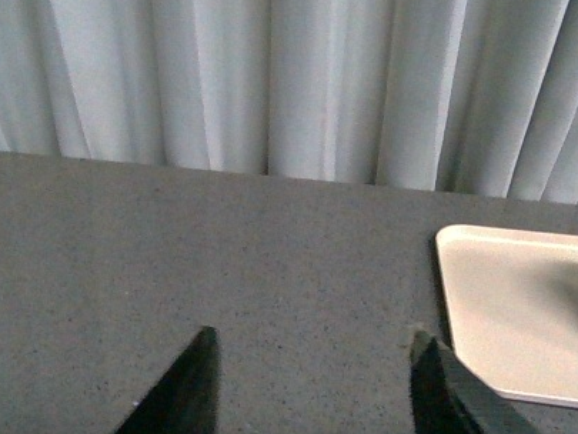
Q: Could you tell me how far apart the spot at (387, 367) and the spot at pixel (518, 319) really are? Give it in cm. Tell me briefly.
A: It comes to 13.6 cm.
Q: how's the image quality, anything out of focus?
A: Soft and a bit grainy, gripper tips blurry
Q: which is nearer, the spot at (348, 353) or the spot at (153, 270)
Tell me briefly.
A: Looks like the spot at (348, 353).
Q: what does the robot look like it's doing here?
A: No clear task is visible; the gripper is just over a mostly empty dark surface with a pale tray-like item off to the right.
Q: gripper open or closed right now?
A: Open, with a wide gap
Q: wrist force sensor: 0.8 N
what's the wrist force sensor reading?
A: The wrist force sensor reads 0.8 N.
